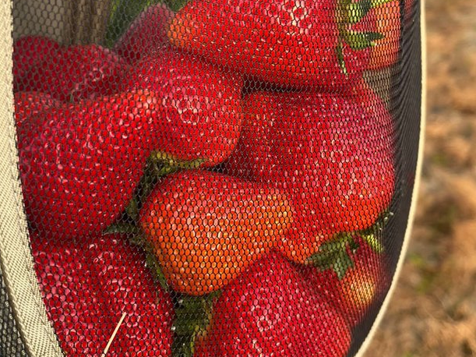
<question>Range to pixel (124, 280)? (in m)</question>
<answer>It's about 0.324 m away.</answer>
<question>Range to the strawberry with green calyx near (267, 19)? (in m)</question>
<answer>It's about 0.336 m away.</answer>
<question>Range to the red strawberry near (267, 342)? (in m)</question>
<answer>It's about 0.341 m away.</answer>
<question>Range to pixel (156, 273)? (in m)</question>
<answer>It's about 0.327 m away.</answer>
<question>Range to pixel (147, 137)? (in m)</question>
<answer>It's about 0.327 m away.</answer>
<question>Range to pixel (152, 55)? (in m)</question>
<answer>It's about 0.333 m away.</answer>
